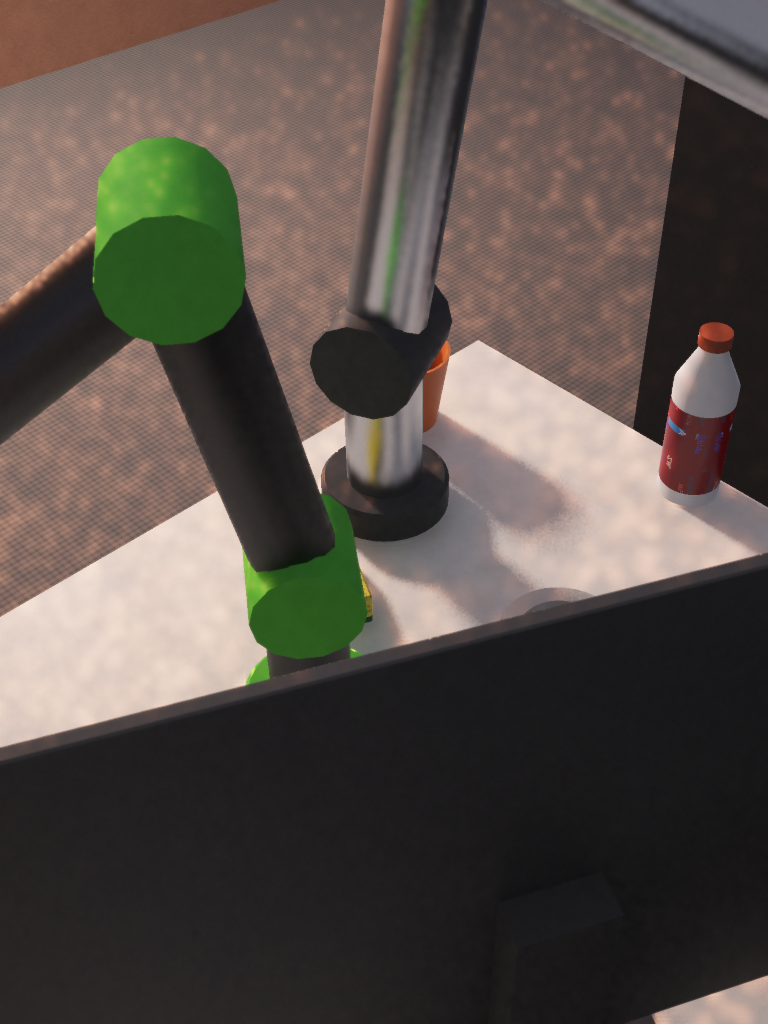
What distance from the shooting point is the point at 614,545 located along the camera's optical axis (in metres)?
1.21

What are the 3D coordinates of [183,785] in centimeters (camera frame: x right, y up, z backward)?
(-7.6, -10.4, -49.3)

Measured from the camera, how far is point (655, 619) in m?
0.52

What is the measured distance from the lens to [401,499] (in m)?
1.21

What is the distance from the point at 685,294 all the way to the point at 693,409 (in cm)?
53.3

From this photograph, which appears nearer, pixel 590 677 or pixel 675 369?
pixel 590 677

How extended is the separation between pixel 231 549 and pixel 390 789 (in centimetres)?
69.4

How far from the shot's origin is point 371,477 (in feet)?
3.92

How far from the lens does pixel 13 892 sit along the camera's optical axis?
1.650ft

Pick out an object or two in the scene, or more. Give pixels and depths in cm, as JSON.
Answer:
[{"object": "bottle", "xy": [700, 420], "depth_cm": 117.4}]

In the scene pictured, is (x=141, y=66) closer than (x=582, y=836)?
No

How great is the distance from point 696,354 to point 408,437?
26.8cm

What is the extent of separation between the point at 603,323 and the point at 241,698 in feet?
7.14

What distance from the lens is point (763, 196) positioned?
4.913 feet

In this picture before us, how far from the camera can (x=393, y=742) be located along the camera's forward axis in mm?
517

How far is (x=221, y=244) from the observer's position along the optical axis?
2.323ft

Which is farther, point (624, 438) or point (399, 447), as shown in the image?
point (624, 438)

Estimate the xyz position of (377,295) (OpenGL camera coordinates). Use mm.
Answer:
(-5, 177, -1055)
